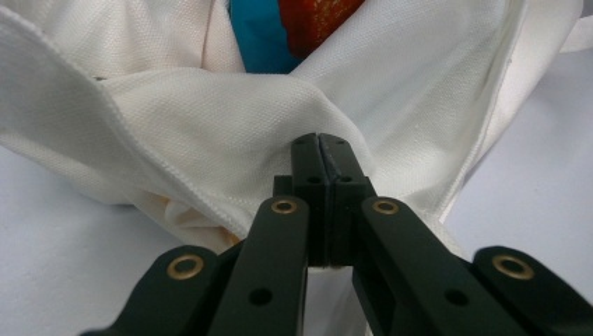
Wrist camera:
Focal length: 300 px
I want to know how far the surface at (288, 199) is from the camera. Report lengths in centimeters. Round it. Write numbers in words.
eight centimetres
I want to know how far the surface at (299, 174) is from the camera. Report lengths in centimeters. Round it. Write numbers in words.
nine centimetres
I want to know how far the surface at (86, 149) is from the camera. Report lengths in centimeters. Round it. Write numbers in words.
eight centimetres
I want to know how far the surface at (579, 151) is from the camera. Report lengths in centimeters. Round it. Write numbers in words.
nineteen centimetres
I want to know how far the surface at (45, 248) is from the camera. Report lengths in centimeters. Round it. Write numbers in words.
twelve centimetres
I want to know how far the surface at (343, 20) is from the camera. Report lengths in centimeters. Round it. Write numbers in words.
thirteen centimetres
